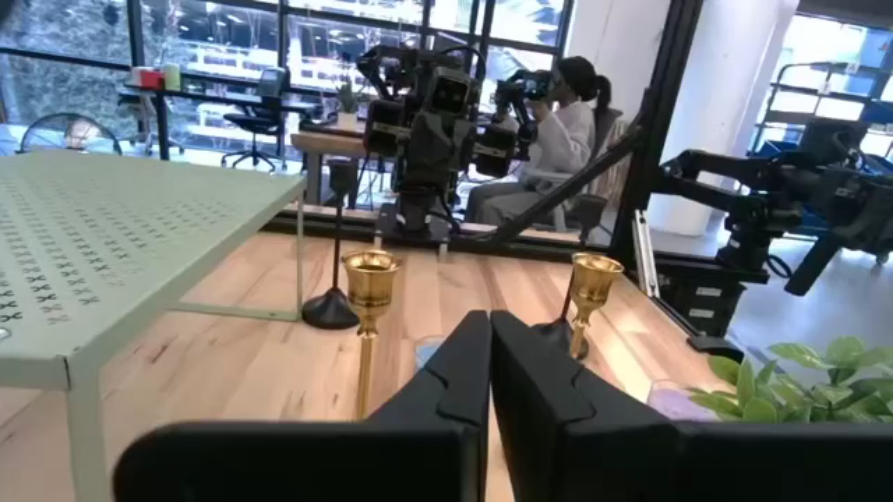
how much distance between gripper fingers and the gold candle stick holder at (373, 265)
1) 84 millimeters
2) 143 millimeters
2)
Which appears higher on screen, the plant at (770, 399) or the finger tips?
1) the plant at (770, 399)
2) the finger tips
2)
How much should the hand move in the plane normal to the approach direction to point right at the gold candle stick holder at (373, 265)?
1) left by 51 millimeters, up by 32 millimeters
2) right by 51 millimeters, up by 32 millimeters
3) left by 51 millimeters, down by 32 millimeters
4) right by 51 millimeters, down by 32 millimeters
3)
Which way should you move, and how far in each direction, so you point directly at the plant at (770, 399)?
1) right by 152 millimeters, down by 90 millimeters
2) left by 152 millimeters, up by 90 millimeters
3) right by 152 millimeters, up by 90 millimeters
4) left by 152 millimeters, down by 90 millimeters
1)
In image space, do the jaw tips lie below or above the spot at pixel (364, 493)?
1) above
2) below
1)
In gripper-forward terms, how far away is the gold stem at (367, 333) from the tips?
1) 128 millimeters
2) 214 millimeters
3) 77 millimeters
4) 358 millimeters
1)
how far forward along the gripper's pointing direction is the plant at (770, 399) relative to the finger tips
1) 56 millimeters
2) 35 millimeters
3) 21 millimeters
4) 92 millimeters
4)
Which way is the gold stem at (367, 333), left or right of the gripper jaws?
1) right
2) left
2)
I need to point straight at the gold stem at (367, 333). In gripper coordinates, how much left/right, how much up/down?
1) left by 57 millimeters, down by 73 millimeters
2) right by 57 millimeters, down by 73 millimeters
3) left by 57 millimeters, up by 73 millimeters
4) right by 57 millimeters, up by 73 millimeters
1)
